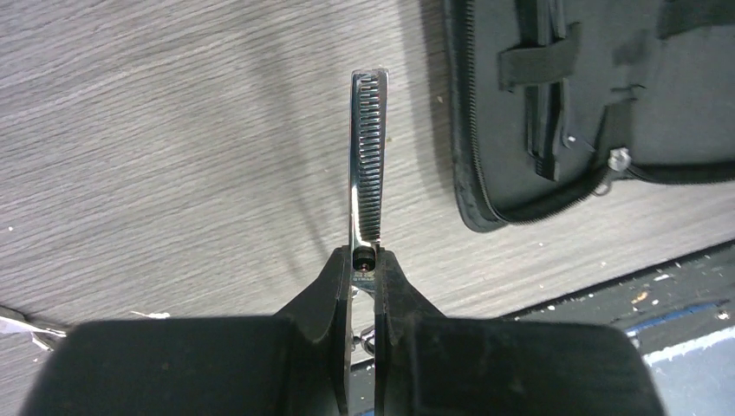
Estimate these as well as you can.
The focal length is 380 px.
A string stretched from point (116, 156) to point (359, 86) would measure 12.4 cm.
Looking through the camera, point (215, 84) is about 15.5 cm away.
From the viewpoint of this photo, point (116, 156) is 16.4 cm away.
Of point (510, 108) and point (359, 86), nearest the camera position is point (359, 86).
Between point (187, 284) and point (510, 108), the distance is 19.0 cm.
Relative to the camera, point (187, 284) sits at a depth of 20.8 cm.
Point (367, 157) sits 11.6 cm from the camera.
